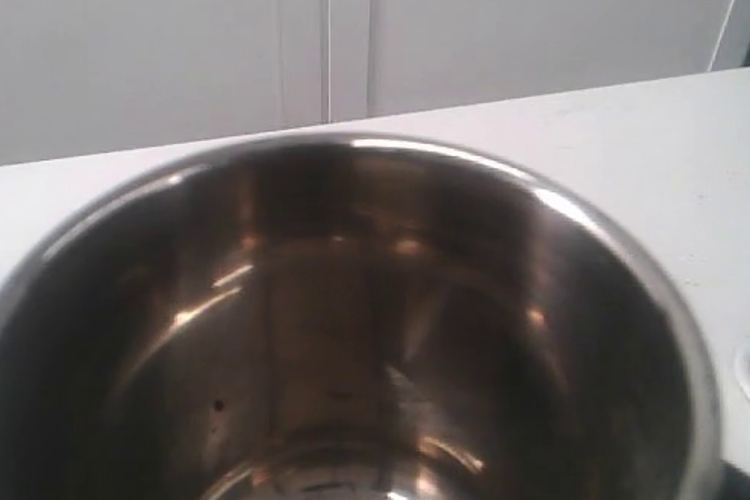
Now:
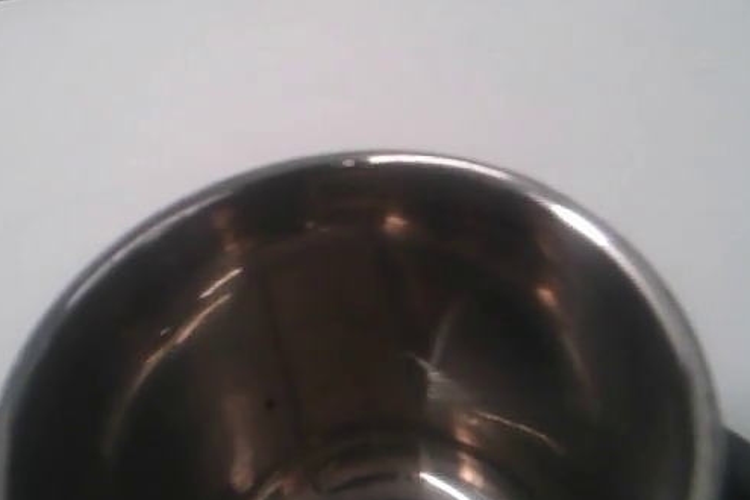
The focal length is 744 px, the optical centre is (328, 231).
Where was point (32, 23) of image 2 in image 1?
out of view
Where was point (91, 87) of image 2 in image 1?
[30, 241]
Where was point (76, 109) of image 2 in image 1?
[23, 257]
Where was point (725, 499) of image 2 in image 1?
on the gripper
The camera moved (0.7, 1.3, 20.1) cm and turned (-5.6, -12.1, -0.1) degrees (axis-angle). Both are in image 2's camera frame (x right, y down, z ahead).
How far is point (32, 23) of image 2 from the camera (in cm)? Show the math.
Same point in image 1: out of view, so can't triangulate
Estimated depth ~ 32.4 cm
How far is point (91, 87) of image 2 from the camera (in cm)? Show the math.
Same point in image 1: (30, 241)
Lens distortion: small
Without the rotation = (30, 241) rotated by (5.6, 12.1, 0.1) degrees = (200, 169)
Disparity in x = 200 - 91 = 109 px
Pixels from centre = 200 - 328 = -128 px
Depth = (focal length * move right - pixels from centre * move ahead) / disparity = (744 * 0.7 - (-128) * 20.1) / 109 = (520.8 - (-2572.8)) / 109 = 3093.6 / 109 = 28.4 cm
